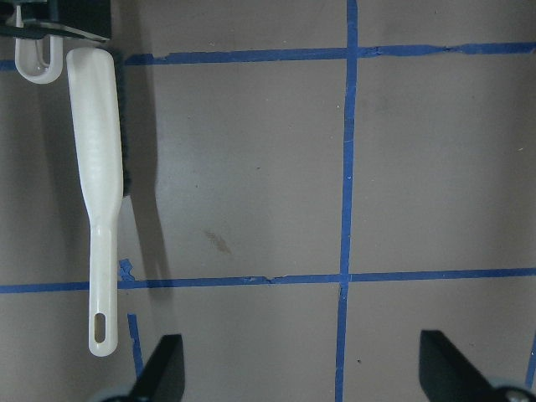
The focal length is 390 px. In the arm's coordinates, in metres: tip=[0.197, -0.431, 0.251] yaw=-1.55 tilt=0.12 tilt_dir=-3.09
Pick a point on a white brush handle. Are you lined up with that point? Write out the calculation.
White brush handle: at (90, 66)
Where the gripper would land: (279, 200)
Offset right in the picture ≈ -0.156 m
Offset up in the picture ≈ 0.133 m
Picture right, in the arm's axes = (cos(yaw), sin(yaw)) = (cos(-1.55), sin(-1.55)) = (0.021, -1.000)
Picture up, in the arm's axes = (-sin(yaw), cos(yaw)) = (1.000, 0.021)
Move = offset right × picture right + offset up × picture up = -0.156 × (0.021, -1.000) + 0.133 × (1.000, 0.021) = (0.130, 0.159) m
Goal = tip + move = (0.197, -0.431) + (0.130, 0.159) = (0.327, -0.272) m
Distance to move = √(0.130² + 0.159²) = 0.205 m
Lined up (within 0.02 m)? 0.205 ≥ 0.02, so no
